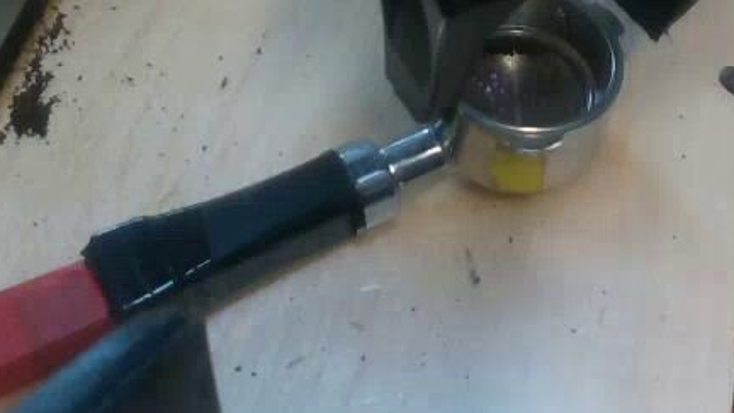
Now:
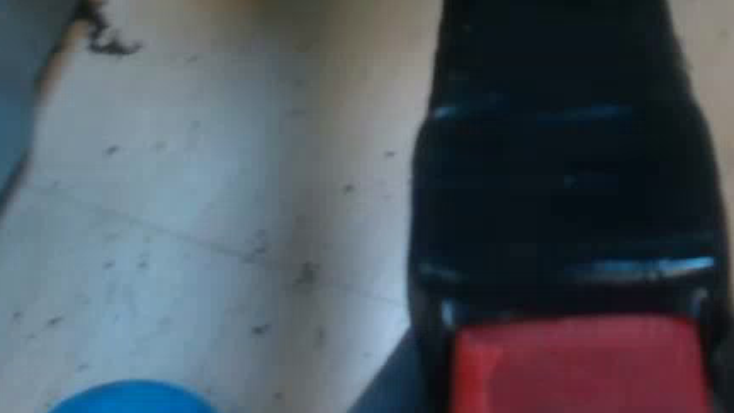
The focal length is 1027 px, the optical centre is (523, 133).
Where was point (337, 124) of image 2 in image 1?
hidden
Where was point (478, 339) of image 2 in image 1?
moved
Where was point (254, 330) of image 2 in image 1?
out of view
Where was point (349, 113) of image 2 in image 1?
hidden
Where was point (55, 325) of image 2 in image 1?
out of view
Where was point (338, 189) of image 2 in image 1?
out of view
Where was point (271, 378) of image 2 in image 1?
out of view
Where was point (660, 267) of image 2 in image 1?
moved
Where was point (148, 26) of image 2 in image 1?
out of view
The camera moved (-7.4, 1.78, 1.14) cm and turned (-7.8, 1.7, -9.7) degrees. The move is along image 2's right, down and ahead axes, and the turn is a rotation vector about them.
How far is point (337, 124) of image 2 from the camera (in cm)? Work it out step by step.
In image 1: hidden, so can't triangulate
Depth by eye ≈ 27.6 cm
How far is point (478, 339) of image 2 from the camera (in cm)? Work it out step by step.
In image 1: it moved, so can't triangulate
Depth by eye ≈ 8.7 cm
